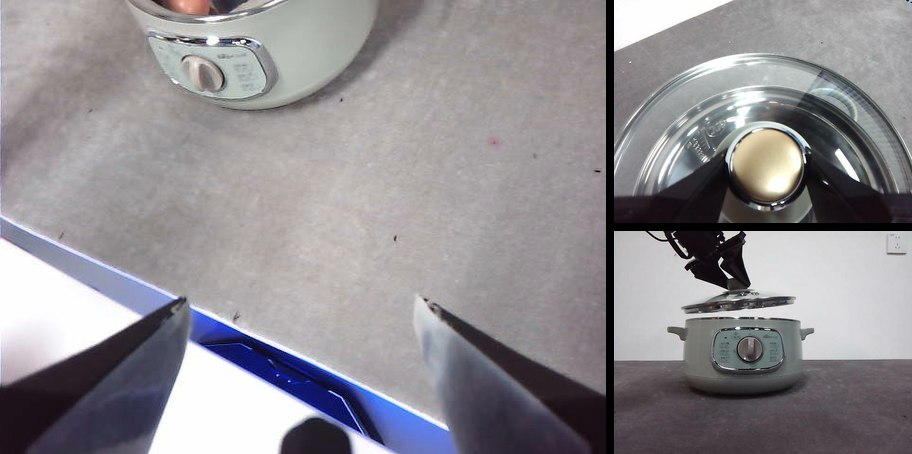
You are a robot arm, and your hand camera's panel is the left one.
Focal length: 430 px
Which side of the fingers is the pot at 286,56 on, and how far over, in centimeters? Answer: 2.1 cm left
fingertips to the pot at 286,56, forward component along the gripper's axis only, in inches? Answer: about 11.4 in
